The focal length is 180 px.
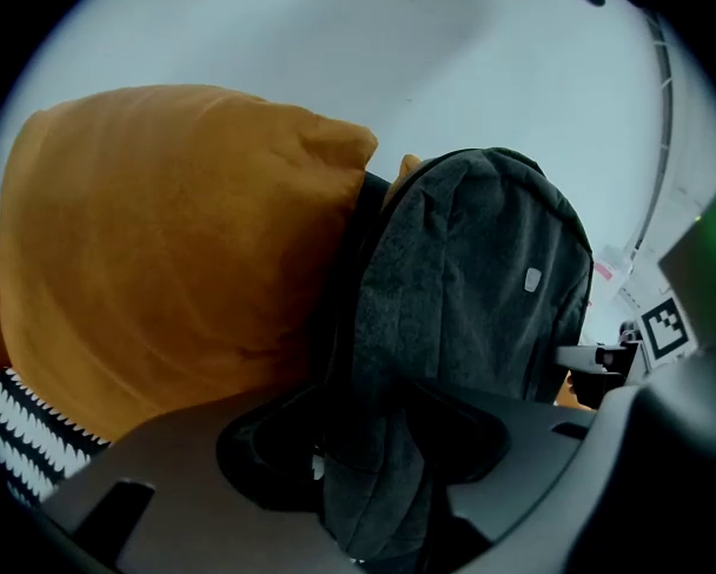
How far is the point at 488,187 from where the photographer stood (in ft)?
0.34

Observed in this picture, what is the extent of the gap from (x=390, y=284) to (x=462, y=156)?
10.6 cm

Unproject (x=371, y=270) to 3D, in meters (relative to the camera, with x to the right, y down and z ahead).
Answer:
(0.007, -0.009, 0.095)

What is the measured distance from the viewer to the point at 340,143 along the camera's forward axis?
0.13 meters

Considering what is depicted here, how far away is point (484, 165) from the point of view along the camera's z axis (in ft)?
0.32

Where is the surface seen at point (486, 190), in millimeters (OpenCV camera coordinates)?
(93, -71, 103)

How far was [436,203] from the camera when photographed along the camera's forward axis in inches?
3.91

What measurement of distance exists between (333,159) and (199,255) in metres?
0.12

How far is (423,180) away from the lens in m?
0.10

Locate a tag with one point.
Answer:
[532, 278]

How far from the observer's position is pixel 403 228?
9.6cm

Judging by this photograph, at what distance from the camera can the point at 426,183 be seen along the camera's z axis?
0.10m

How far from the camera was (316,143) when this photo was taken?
118 millimetres

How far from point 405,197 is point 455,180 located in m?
0.04

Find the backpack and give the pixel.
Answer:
(466, 303)
